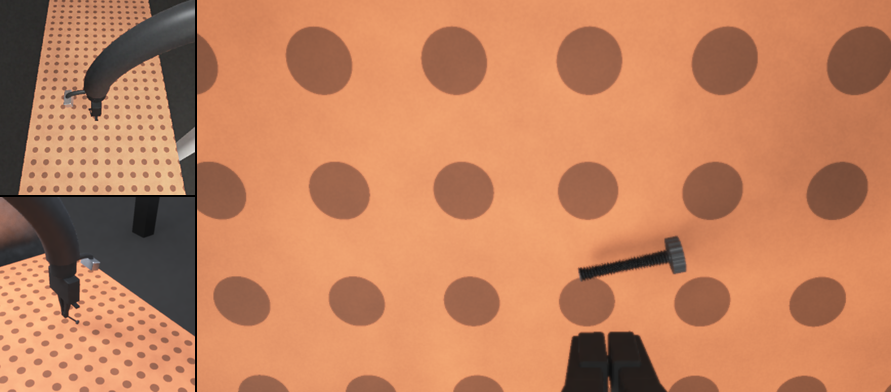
camera-to-surface at [271, 228] distance:
15.0cm
depth to the bolt at [658, 258]:
13.6cm
more remote of the surface at [541, 271] and the surface at [567, 49]:
The surface at [541, 271]
measured depth of the surface at [506, 37]:
12.7cm
the surface at [804, 125] camera distance:
12.8cm
the surface at [516, 243] distance to camera:
14.6cm
depth of the surface at [492, 163]:
13.9cm
